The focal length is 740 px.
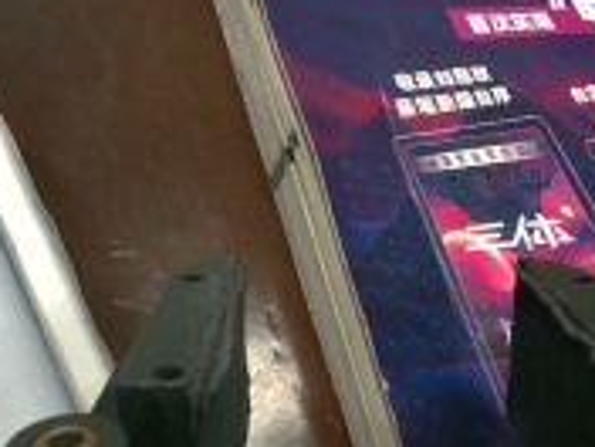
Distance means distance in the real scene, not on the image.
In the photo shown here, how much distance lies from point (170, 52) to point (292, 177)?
4.0 cm

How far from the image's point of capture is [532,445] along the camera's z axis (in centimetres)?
8.6

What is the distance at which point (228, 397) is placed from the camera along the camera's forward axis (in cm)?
8.1

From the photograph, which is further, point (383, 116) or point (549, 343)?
point (383, 116)

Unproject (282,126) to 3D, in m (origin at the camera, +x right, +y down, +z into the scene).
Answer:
(-0.003, -0.018, 0.136)

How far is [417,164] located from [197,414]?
3.17 inches

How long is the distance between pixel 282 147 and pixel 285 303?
0.030 metres

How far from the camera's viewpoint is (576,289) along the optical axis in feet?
0.280

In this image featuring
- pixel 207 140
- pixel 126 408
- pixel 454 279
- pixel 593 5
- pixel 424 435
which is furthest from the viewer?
pixel 593 5

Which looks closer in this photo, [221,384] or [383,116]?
[221,384]

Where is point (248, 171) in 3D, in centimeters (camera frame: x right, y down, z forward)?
(-0.9, -1.0, 13.9)

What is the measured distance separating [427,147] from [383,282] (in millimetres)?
34

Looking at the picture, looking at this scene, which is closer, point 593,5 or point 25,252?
point 25,252

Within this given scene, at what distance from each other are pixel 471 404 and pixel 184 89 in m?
0.084

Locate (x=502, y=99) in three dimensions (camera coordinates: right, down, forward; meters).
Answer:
(0.043, -0.026, 0.154)

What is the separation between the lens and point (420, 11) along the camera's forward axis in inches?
6.47

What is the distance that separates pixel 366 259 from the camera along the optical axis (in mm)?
120

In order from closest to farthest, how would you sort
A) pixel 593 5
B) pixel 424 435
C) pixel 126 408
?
pixel 126 408
pixel 424 435
pixel 593 5

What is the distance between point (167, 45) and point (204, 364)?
3.74 inches

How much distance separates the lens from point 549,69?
166mm

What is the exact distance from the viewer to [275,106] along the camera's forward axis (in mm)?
139

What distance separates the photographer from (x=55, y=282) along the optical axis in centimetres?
11.3

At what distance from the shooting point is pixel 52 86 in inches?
5.35
